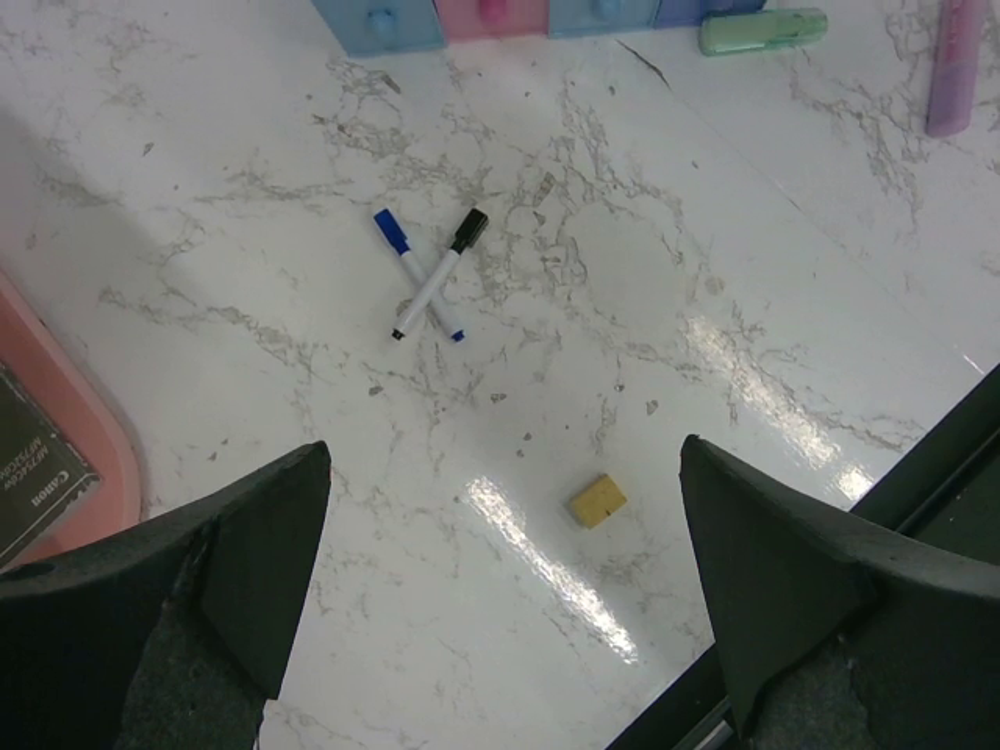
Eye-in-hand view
Q: how far is the tiny tan block at 602,499 away from the gripper tips
[mm] No need to be exact.
A: 267 mm
Q: what's the side-to-side gap from the fingers to the white marker at 477,219
[mm] No need to be exact.
A: 20 mm to the left
Q: Tell me whether the jaws would still fall short of the white marker at 477,219 once pushed 100 mm along their axis. True or false?
A: true
